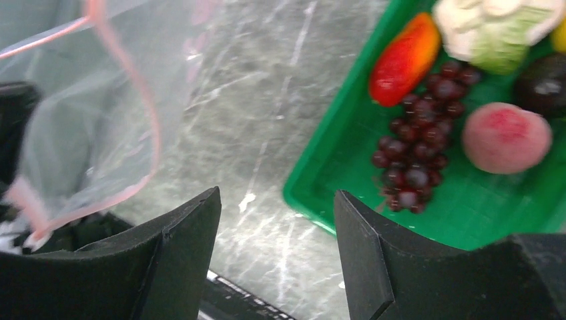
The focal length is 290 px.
For horizontal centring in the image, the pale green-white leafy vegetable at column 496, row 30 has to move to the left.
Considering only the image's vertical axis, the way the pale green-white leafy vegetable at column 496, row 30 lies from the purple grapes at column 416, row 157 is up.
To come in line with the gripper, the purple grapes at column 416, row 157 has to travel across the image to the left.
